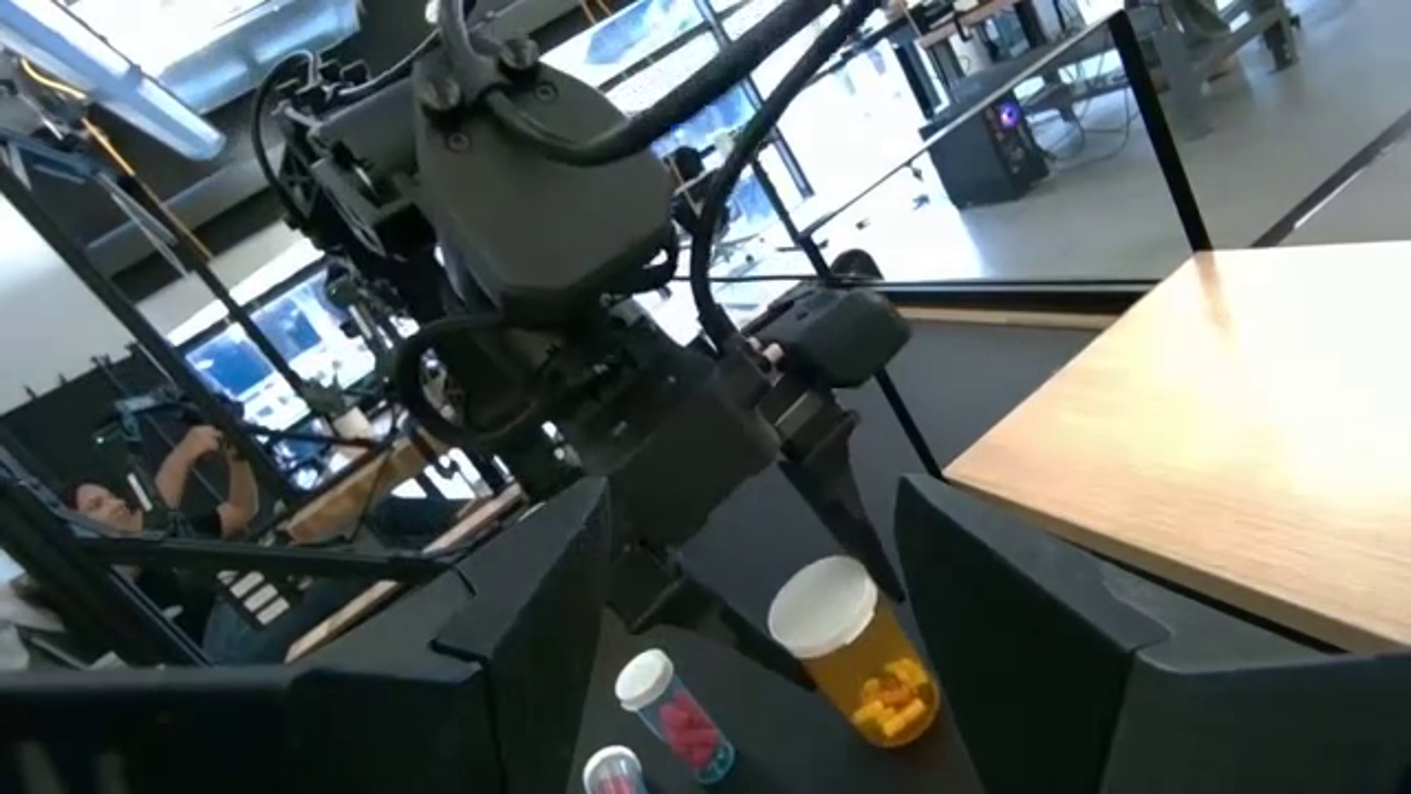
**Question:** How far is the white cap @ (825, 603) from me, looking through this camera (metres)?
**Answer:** 0.271 m.

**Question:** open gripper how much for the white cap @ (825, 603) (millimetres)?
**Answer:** 42 mm.

